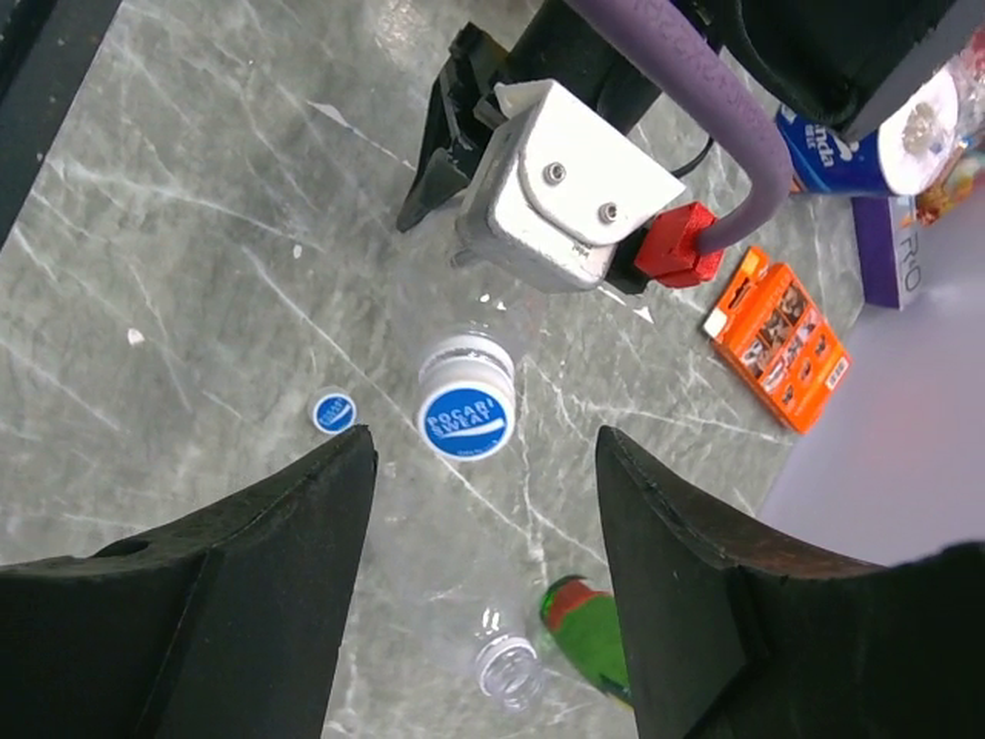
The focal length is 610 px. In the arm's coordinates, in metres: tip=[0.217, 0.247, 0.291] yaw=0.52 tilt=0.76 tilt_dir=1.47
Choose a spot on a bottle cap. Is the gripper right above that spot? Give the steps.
Bottle cap: at (467, 416)
Going straight down, the gripper lands at: (432, 401)
Error right in the picture ≈ 0.010 m
Error up in the picture ≈ -0.005 m
Picture right, in the arm's axes = (cos(yaw), sin(yaw)) = (cos(0.52), sin(0.52)) = (0.868, 0.497)
Picture up, in the arm's axes = (-sin(yaw), cos(yaw)) = (-0.497, 0.868)
Move = error right · picture right + error up · picture up = 0.010 · (0.868, 0.497) + (-0.005) · (-0.497, 0.868) = (0.011, 0.001) m
New position = tip + move = (0.217, 0.247) + (0.011, 0.001) = (0.228, 0.248) m
Length of the move = √(0.011² + 0.001²) = 0.011 m
Lined up (within 0.02 m)? 0.011 < 0.02, so yes
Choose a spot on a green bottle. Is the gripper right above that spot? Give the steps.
Green bottle: at (579, 616)
Going straight down, the gripper lands at: (432, 401)
Error right in the picture ≈ 0.203 m
Error up in the picture ≈ -0.294 m
Picture right, in the arm's axes = (cos(yaw), sin(yaw)) = (cos(0.52), sin(0.52)) = (0.868, 0.497)
Picture up, in the arm's axes = (-sin(yaw), cos(yaw)) = (-0.497, 0.868)
Move = error right · picture right + error up · picture up = 0.203 · (0.868, 0.497) + (-0.294) · (-0.497, 0.868) = (0.322, -0.154) m
New position = tip + move = (0.217, 0.247) + (0.322, -0.154) = (0.539, 0.093) m
Length of the move = √(0.322² + (-0.154)²) = 0.357 m
Lined up (within 0.02 m)? 0.357 ≥ 0.02, so no
